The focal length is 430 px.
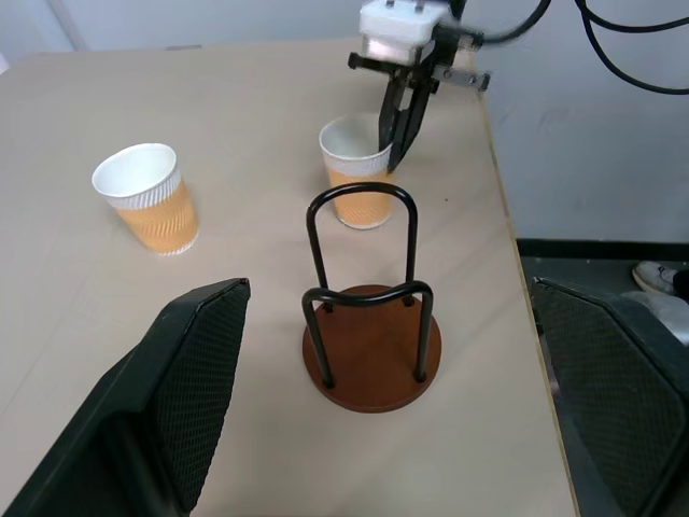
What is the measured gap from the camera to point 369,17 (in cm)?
27.0

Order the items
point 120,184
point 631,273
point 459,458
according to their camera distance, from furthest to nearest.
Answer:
1. point 631,273
2. point 120,184
3. point 459,458

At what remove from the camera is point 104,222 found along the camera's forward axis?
439 millimetres

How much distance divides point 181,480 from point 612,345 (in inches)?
2.98

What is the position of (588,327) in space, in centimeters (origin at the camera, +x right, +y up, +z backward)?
(4.6, -1.3, -8.0)

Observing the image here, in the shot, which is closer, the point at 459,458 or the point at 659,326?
the point at 659,326

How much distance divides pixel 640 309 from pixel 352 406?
237 millimetres

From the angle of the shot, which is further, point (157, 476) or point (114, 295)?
point (114, 295)

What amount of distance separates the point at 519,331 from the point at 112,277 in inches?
14.04

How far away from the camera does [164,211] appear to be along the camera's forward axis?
1.191ft

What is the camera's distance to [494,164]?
17.08 inches

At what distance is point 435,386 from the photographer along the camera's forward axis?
297 millimetres

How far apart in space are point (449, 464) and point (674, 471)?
227mm

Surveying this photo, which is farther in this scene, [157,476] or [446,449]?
[446,449]

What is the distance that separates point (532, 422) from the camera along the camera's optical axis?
27.5 centimetres

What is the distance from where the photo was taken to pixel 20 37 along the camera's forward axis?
2.774ft

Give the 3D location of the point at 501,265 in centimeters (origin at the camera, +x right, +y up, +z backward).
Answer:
(13.1, -0.4, -35.6)

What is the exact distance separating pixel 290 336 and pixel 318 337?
94 millimetres

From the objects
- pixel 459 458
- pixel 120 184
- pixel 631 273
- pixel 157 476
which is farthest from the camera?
pixel 631 273

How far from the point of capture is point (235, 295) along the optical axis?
94mm

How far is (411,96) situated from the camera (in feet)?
1.112

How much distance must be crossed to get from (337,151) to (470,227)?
0.139 meters

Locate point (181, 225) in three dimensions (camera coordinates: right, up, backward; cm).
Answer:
(-14.9, 3.2, -38.6)
